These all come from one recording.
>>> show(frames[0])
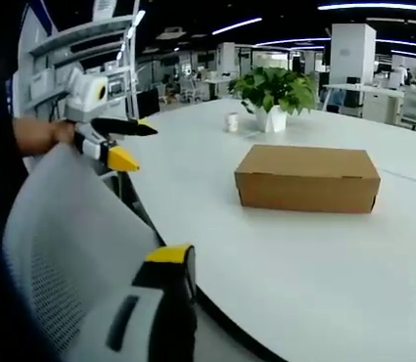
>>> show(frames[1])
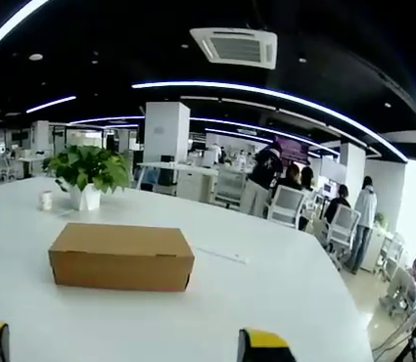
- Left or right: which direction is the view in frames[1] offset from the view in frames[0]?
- right
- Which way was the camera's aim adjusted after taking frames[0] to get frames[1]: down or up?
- up
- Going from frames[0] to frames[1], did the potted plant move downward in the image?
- yes
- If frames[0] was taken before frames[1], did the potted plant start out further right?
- yes
